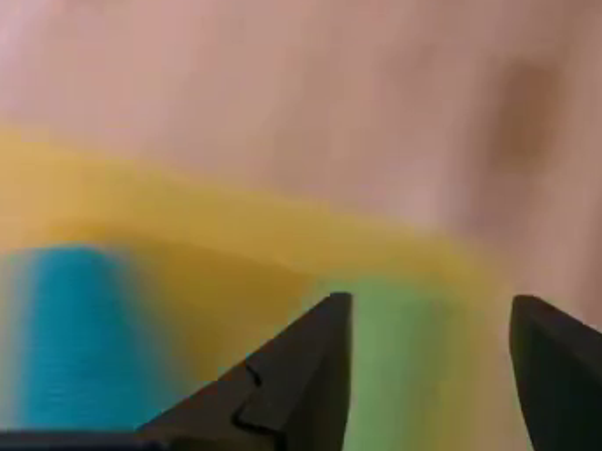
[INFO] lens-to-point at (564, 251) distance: 227 mm
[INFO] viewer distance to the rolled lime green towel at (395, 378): 217 mm
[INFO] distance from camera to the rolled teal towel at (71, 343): 194 mm
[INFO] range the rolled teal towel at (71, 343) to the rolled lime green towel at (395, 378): 114 mm
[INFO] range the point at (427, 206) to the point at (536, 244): 49 mm
